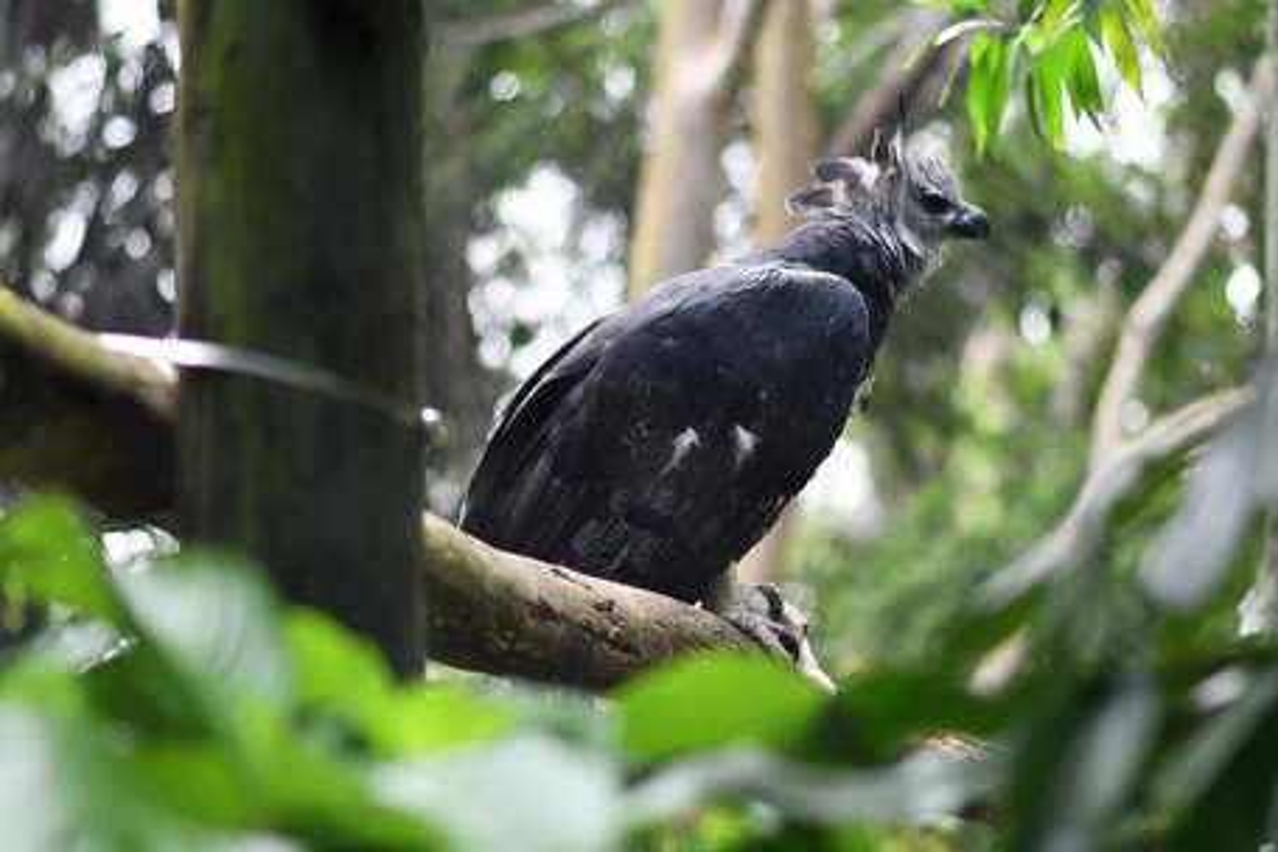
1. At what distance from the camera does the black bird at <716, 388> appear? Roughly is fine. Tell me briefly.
Close to 3.7 meters.
